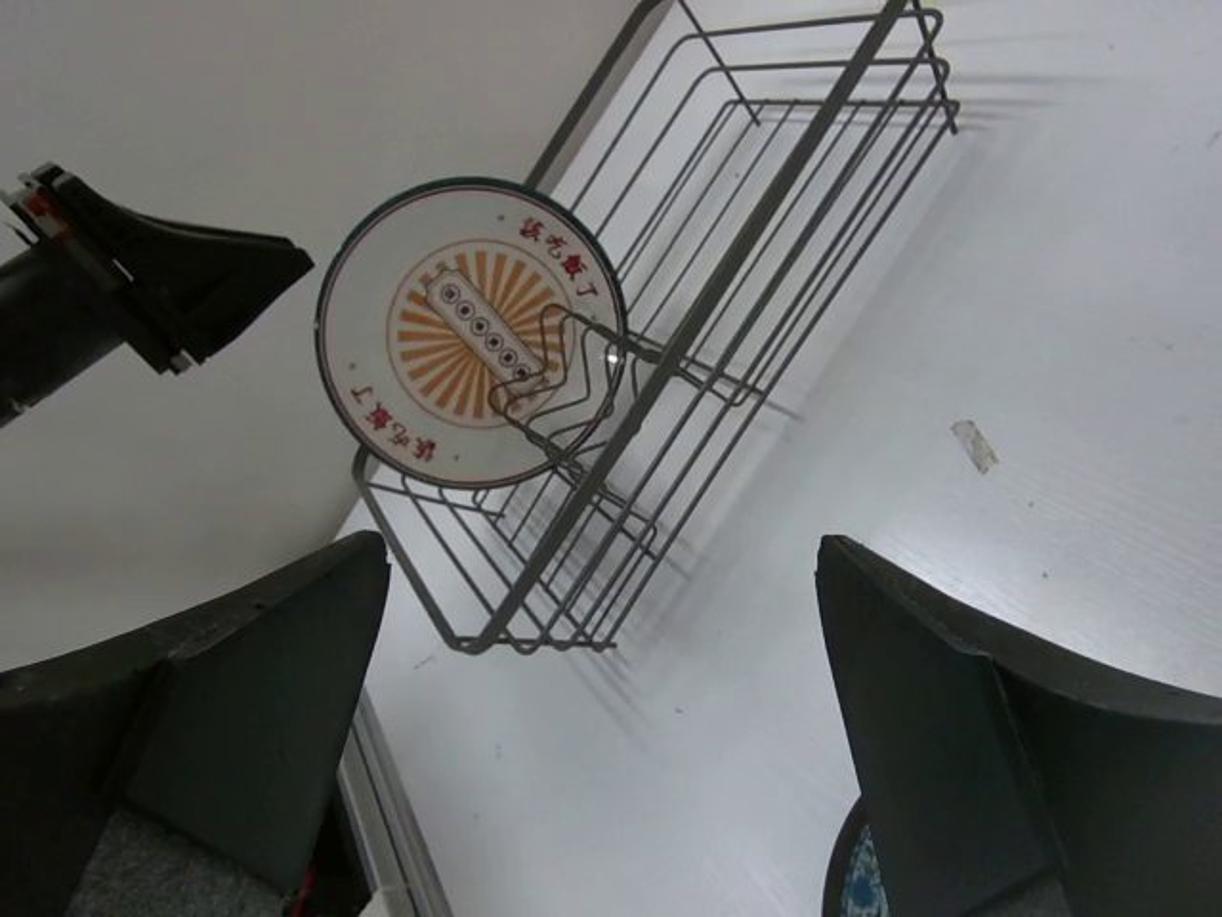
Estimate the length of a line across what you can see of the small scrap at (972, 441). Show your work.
True span ≈ 2.8 cm
Edges: (958, 420), (990, 468)
Apparent span = √((990 − 958)² + (468 − 420)²) = 58 px
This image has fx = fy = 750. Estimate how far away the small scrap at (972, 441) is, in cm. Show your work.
Depth = focal length × true span / apparent span = 750 × 2.8 / 58 = 36.2 cm
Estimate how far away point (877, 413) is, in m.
0.388
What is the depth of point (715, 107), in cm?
61.7
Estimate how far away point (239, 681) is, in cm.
9.3
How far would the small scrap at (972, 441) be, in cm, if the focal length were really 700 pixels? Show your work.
Depth = focal length × true span / apparent span = 700 × 2.8 / 58 = 33.8 cm
